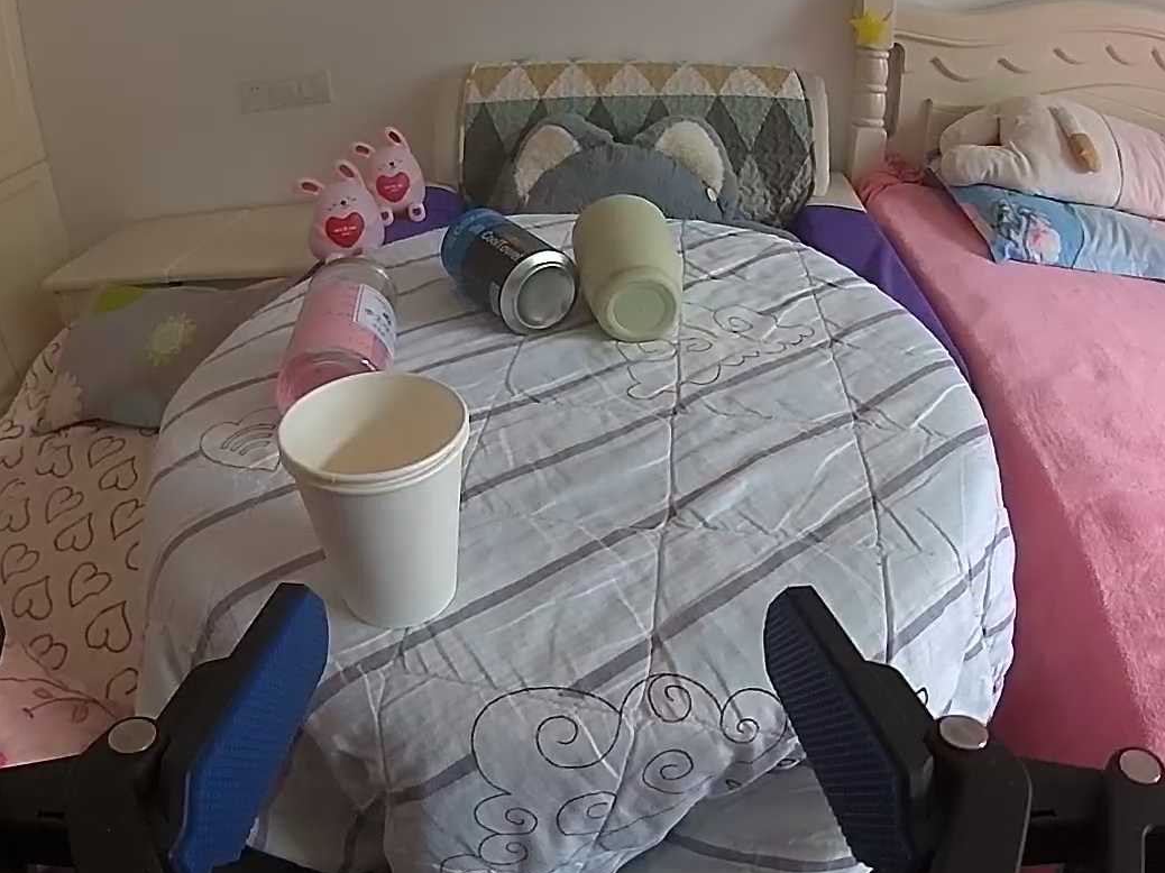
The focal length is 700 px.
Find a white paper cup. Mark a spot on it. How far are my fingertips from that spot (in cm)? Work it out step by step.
Where the fingertips would meet: pixel (548, 608), depth ≈ 12.9 cm
White paper cup: pixel (372, 450), depth ≈ 26.0 cm
Forward = object depth - fingertip depth = 26.0 - 12.9 = 13.1 cm
Right of the fingertips ≈ -6.6 cm
Down from the fingertips ≈ -2.4 cm
Total distance = sqrt(forward^2 + right^2 + down^2) = sqrt(13.1^2 + (-6.6)^2 + (-2.4)^2) = 14.9 cm
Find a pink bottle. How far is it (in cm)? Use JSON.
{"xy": [340, 329], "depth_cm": 38.2}
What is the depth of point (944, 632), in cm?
27.9
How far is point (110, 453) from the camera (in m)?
1.120
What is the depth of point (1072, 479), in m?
0.535
